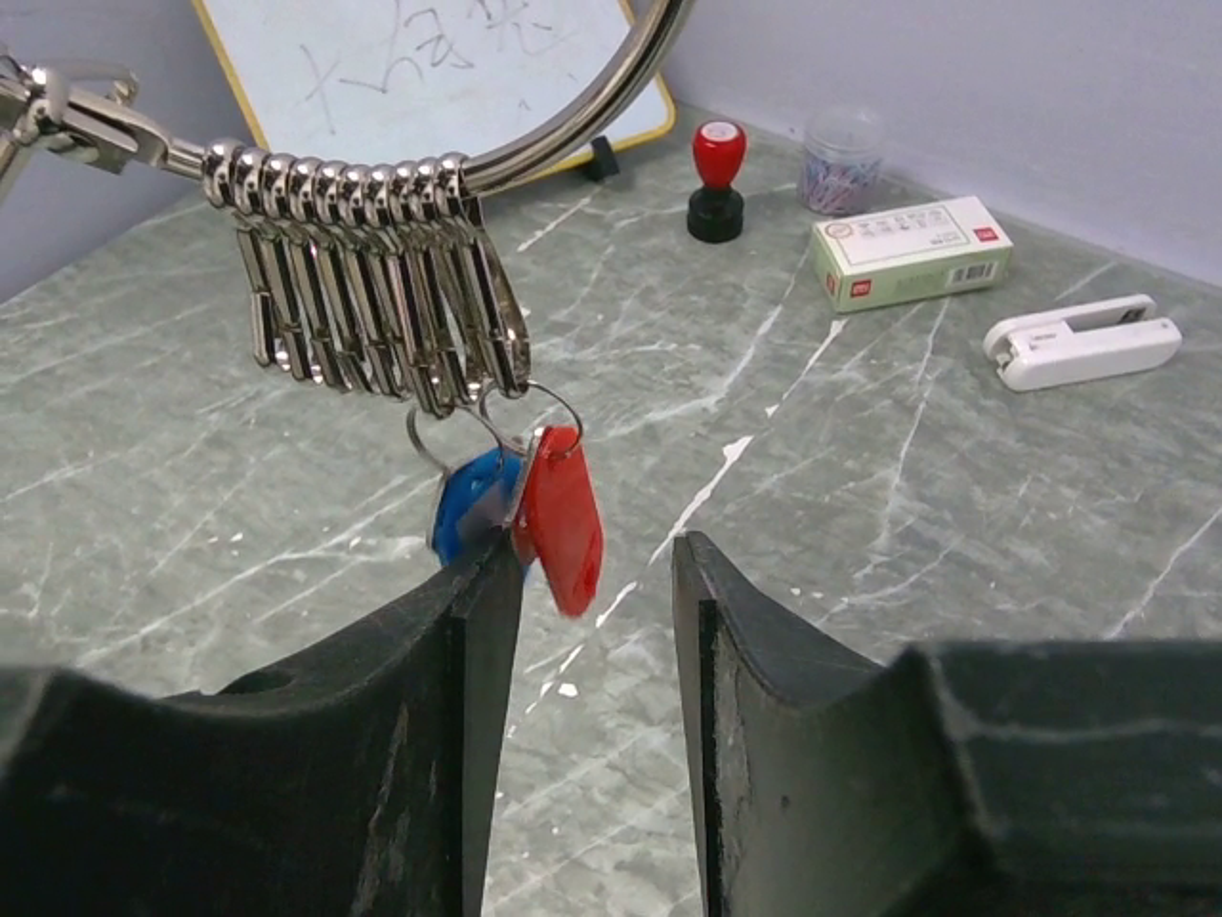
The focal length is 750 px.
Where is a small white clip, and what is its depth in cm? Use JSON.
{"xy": [1100, 339], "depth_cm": 42.6}
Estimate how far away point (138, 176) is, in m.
0.59
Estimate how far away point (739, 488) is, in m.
0.41
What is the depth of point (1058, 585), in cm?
36.8
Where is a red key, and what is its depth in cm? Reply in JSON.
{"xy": [558, 526], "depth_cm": 15.8}
